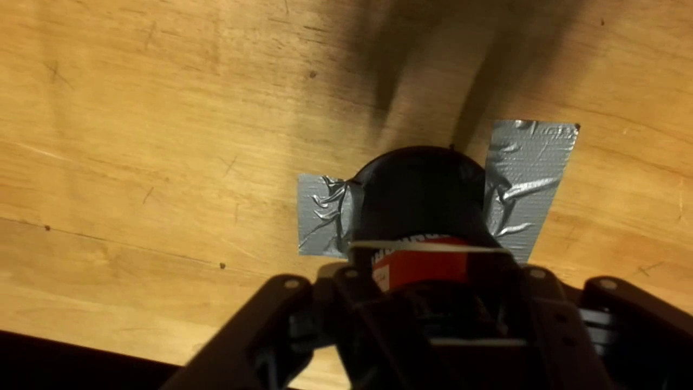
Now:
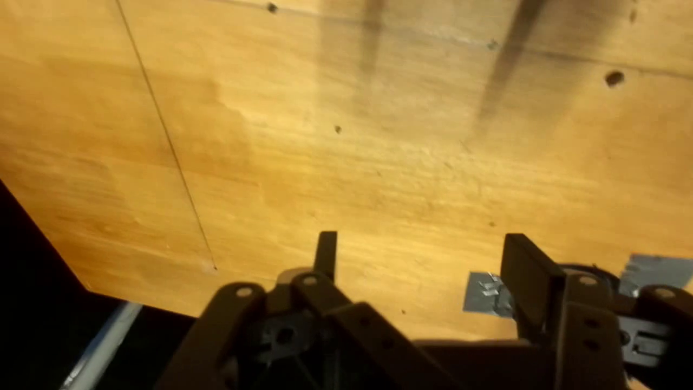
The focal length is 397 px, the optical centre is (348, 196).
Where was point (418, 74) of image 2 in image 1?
out of view
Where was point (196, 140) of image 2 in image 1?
out of view
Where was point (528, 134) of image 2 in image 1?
out of view
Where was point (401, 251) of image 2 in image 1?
[200, 143]
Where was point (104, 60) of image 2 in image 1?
out of view
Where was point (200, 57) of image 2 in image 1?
out of view
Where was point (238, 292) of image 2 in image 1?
on the gripper
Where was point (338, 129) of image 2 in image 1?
out of view
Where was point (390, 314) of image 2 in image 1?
[207, 274]
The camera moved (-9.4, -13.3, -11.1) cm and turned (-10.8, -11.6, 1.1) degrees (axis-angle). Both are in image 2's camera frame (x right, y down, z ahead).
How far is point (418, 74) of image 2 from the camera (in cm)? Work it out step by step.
In image 1: out of view, so can't triangulate
Estimated depth ≈ 24.8 cm
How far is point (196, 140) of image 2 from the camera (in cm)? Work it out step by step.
In image 1: out of view, so can't triangulate
Estimated depth ≈ 32.8 cm
